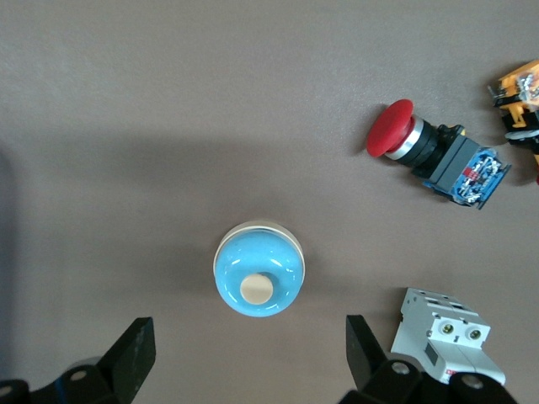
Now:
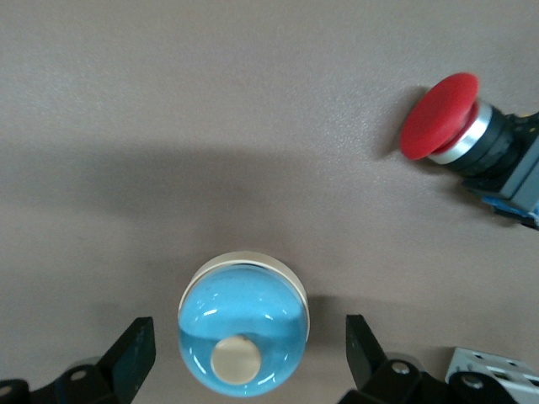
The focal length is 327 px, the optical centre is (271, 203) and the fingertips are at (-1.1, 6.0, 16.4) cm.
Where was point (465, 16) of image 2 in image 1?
[413, 53]
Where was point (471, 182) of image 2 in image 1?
[415, 171]
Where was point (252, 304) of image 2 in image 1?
[266, 254]
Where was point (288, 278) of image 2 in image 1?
[290, 238]
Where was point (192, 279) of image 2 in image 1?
[222, 241]
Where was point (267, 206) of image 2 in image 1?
[274, 188]
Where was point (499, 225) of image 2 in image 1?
[438, 201]
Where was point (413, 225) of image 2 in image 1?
[378, 201]
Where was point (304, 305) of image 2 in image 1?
[301, 257]
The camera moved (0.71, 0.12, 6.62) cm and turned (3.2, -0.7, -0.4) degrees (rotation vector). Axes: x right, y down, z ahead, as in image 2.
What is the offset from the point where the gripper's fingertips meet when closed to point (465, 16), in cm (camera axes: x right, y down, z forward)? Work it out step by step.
Match in image 1: (413, 53)
Lens distortion: small
With the camera's turn undone = (413, 53) rotated by (-3.2, 0.7, 0.4) degrees = (415, 75)
Parallax in y = 75 - 16 = 59 px
Pixels from centre = 75 - 203 = -128 px
Depth = (focal length * move down - pixels from centre * move ahead) / parallax = (327 * 0.12 - (-128) * 6.62) / 59 = (39.24 - (-847.36)) / 59 = 886.6 / 59 = 15.0 cm
Right of the camera: about 9.0 cm
Down from the camera: about -8.7 cm
From the fingertips = (right, down, depth) - fingertips = (9.0, -8.7, 15.0) - (-1.1, 6.0, 16.4) = (10.1, -14.7, -1.4) cm
Between the fingers? no
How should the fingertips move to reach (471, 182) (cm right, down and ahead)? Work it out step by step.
Match in image 1: (415, 171)
Lens distortion: small
With the camera's turn undone = (415, 171) rotated by (-3.2, 0.7, 0.4) degrees = (419, 190)
Parallax in x = 419 - 471 = -52 px
Pixels from centre = 419 - 271 = 148 px
Depth = (focal length * move right - pixels from centre * move ahead) / parallax = (327 * 0.71 - 148 * 6.62) / (-52) = (232.17 - 979.76) / (-52) = -747.59 / (-52) = 14.4 cm
Right of the camera = (x - centre x) * depth / focal length = (471 - 271) * 14.4 / 327 = 8.8 cm
Down from the camera = (y - centre y) * depth / focal length = (182 - 203) * 14.4 / 327 = -0.9 cm
From the fingertips = (right, down, depth) - fingertips = (8.8, -0.9, 14.4) - (-1.1, 6.0, 16.4) = (9.9, -6.9, -2.0) cm
Between the fingers? no
